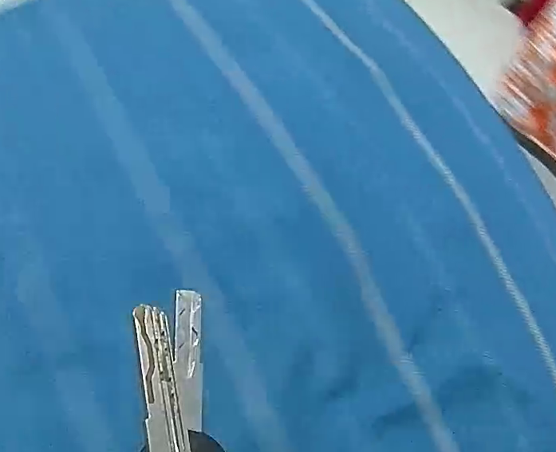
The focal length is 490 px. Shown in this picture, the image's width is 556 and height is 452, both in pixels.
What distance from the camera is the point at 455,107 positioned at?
263 millimetres

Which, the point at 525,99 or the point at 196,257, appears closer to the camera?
the point at 196,257

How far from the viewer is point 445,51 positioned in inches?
11.14

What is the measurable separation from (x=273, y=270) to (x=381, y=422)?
8.0 cm

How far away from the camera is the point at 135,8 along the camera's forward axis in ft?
0.944

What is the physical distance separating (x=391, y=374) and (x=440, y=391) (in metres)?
0.024

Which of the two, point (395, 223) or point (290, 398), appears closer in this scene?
point (290, 398)

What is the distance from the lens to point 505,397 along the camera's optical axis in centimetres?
19.7

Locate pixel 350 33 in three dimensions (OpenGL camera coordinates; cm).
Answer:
(4.7, 11.8, -28.2)

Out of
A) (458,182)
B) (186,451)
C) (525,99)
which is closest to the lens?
(186,451)

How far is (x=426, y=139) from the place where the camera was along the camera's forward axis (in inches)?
9.89

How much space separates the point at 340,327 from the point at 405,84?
14.6 centimetres

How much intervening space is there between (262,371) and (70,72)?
20.3 centimetres

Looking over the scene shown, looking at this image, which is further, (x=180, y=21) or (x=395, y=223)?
(x=180, y=21)

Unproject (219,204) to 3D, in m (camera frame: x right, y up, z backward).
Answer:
(-0.027, 0.010, -0.229)

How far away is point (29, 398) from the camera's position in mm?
185

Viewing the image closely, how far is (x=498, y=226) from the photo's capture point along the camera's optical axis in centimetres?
23.3

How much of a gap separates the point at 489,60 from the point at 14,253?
141.6cm

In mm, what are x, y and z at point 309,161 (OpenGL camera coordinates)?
(16, 32, -241)

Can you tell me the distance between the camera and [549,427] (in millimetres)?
192

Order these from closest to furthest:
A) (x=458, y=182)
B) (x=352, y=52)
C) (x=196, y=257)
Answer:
(x=196, y=257), (x=458, y=182), (x=352, y=52)

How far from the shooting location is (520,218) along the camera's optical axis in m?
0.236

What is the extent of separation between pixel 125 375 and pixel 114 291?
0.126ft
